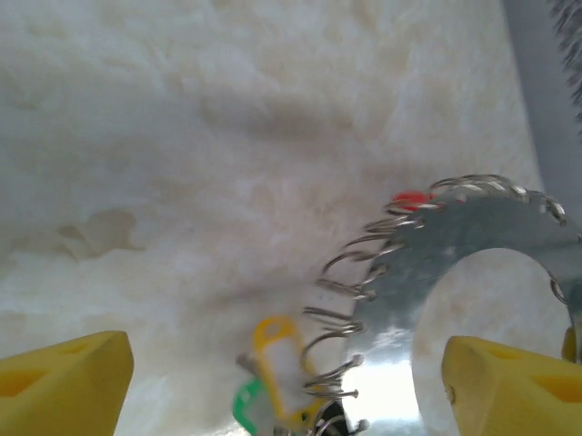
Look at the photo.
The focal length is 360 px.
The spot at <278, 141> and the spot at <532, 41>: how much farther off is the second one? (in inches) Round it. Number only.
13

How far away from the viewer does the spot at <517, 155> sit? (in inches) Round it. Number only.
20

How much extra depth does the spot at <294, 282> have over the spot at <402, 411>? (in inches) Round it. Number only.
5

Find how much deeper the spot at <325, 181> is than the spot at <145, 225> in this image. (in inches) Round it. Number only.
3

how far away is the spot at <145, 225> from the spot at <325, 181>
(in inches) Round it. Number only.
6

